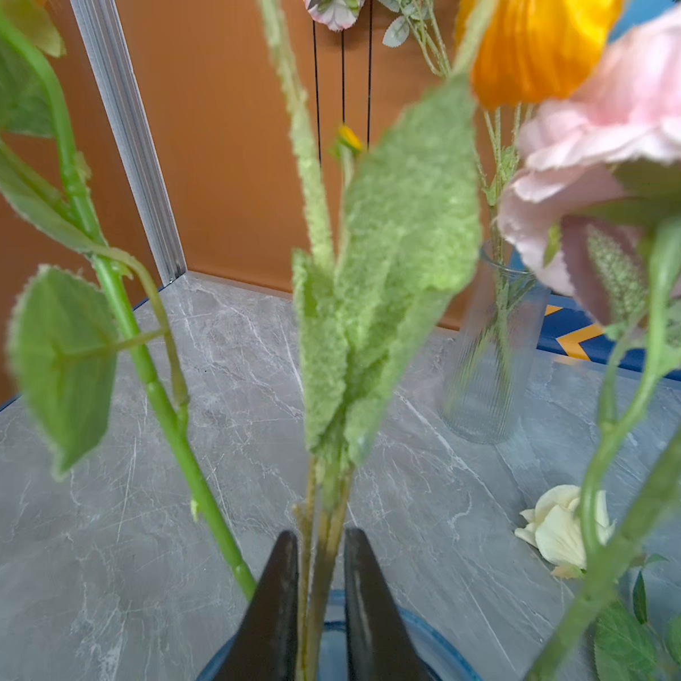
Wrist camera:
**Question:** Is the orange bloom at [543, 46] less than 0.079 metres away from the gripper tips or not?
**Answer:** No

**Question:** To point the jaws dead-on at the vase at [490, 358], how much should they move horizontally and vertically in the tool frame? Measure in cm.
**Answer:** Aligning the claw with the vase at [490, 358] in the gripper's own frame takes 17.6 centimetres right and 11.2 centimetres down.

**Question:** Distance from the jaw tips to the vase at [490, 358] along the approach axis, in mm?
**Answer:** About 270 millimetres, forward only.

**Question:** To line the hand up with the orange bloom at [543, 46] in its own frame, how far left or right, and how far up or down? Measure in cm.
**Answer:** Move the gripper 4.5 centimetres right and 10.0 centimetres up.

